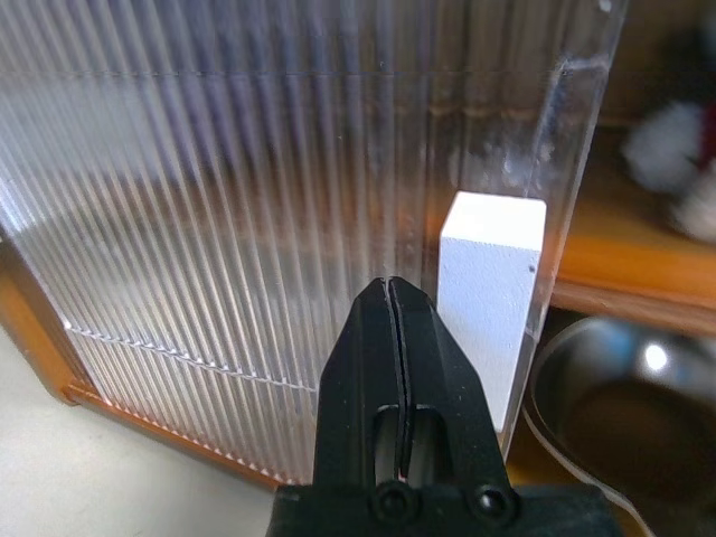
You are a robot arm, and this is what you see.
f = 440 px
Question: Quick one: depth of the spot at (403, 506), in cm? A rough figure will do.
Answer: about 6 cm

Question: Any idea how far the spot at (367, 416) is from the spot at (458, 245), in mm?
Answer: about 46 mm

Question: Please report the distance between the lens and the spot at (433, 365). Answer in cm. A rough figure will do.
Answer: about 8 cm

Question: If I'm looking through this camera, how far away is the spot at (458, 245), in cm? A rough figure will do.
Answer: about 10 cm

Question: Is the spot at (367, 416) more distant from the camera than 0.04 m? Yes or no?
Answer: yes

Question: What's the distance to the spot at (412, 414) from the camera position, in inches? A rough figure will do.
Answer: about 3 in

